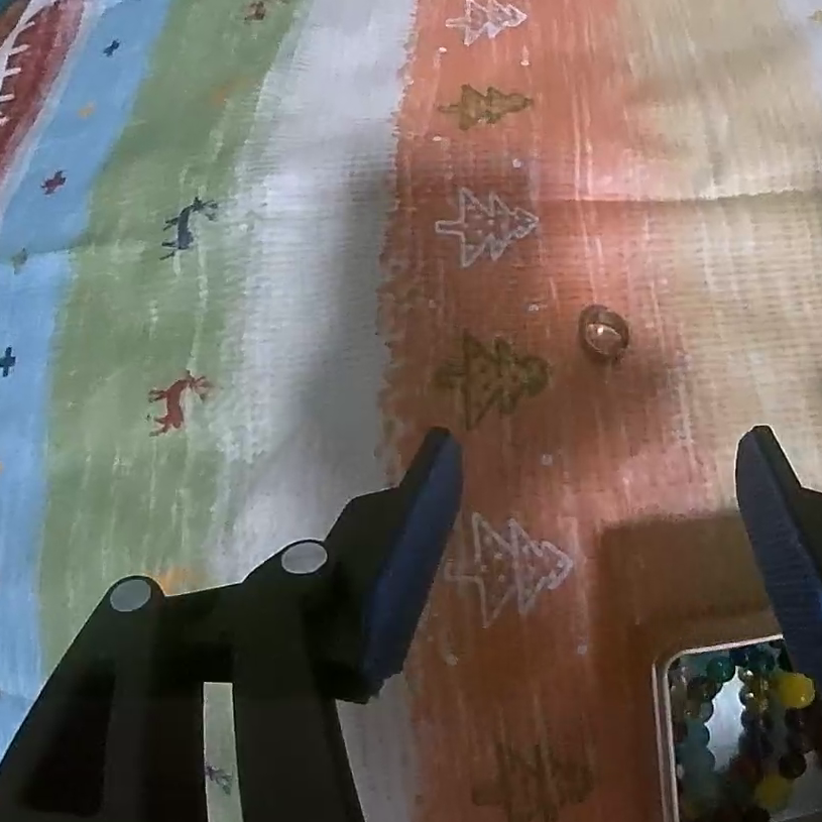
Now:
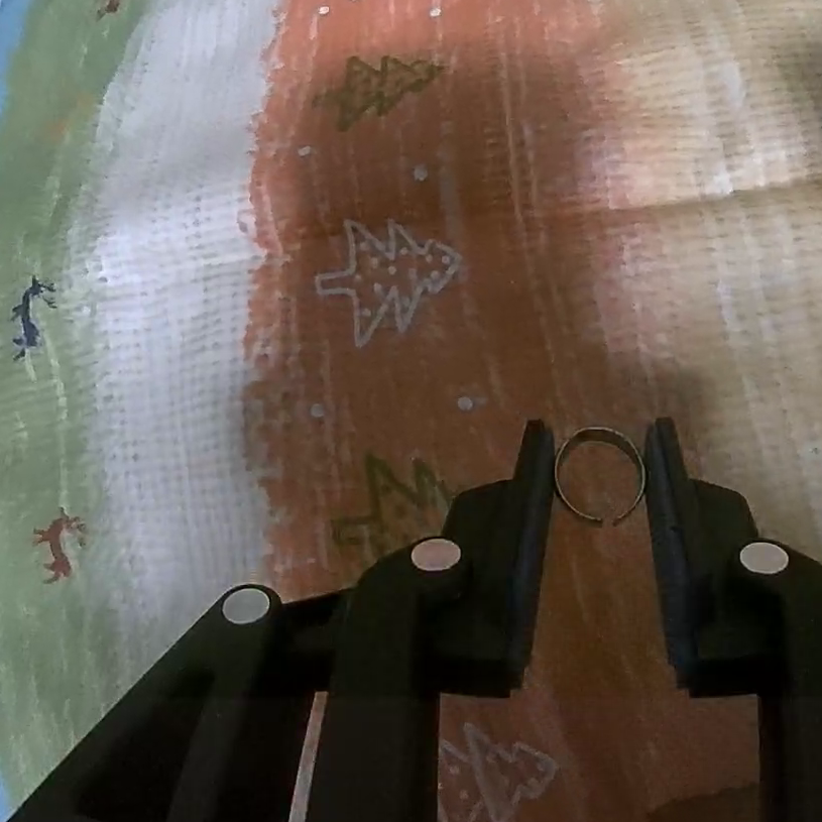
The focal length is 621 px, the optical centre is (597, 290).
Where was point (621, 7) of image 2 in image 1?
[652, 75]
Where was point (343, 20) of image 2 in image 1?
[458, 59]
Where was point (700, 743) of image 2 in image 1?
[676, 558]
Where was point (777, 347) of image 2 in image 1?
[739, 292]
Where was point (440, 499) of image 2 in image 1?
[512, 362]
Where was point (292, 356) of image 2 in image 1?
[417, 268]
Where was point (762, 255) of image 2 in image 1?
[733, 236]
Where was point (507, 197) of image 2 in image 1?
[571, 185]
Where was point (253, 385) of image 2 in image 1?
[386, 284]
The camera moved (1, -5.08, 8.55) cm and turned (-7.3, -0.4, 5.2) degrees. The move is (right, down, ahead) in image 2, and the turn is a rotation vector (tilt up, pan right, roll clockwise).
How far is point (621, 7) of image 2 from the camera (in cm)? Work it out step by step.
Same point in image 1: (652, 75)
Lens distortion: too large to triangulate
Depth by eye ≈ 19.1 cm
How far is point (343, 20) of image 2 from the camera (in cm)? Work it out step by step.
Same point in image 1: (458, 59)
Lens distortion: too large to triangulate
Depth by eye ≈ 18.9 cm
